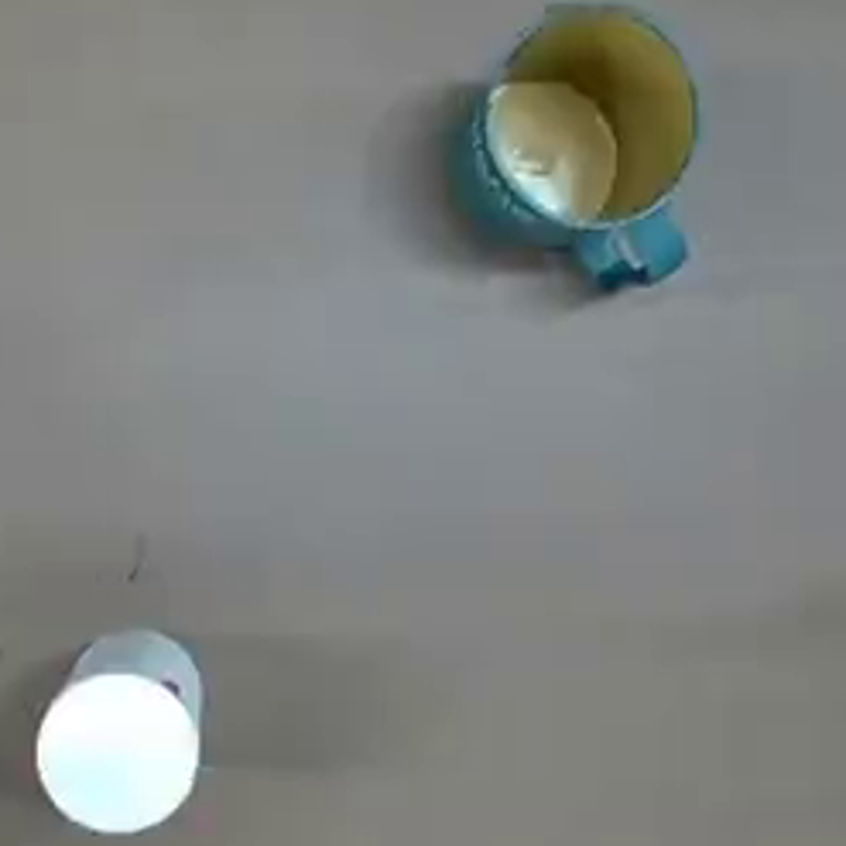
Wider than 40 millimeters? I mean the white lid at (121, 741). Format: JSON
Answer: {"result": true}
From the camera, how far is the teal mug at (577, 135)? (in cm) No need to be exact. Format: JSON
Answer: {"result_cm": 56}
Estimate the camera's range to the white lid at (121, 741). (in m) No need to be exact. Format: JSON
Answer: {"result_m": 0.47}
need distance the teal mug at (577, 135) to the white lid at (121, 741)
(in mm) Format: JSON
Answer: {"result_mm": 317}
